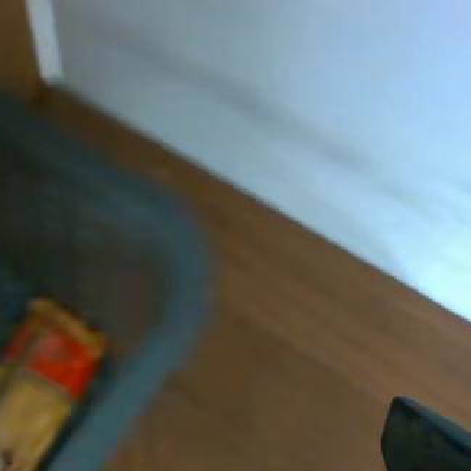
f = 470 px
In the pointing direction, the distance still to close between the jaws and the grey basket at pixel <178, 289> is 5.7 inches.
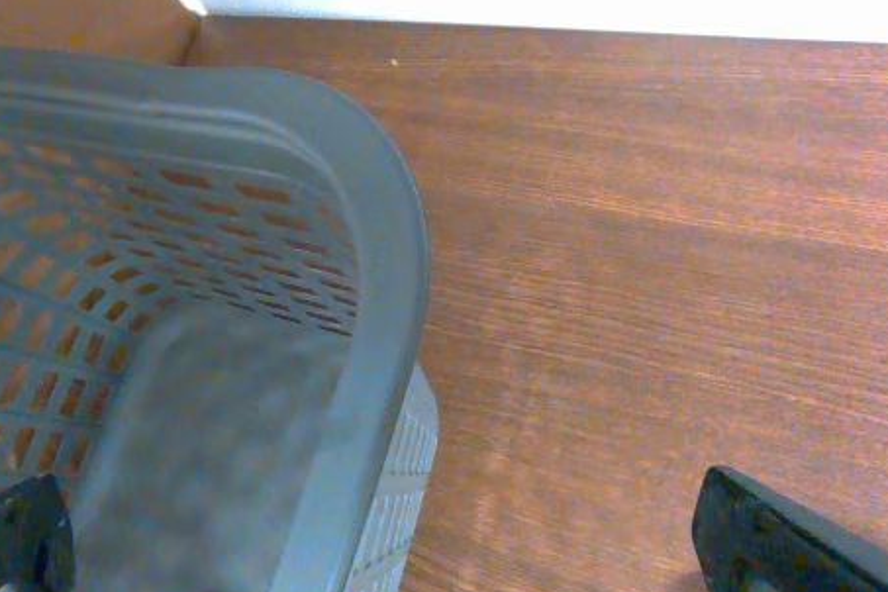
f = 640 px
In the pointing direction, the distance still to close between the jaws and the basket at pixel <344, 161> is 3.8 inches.
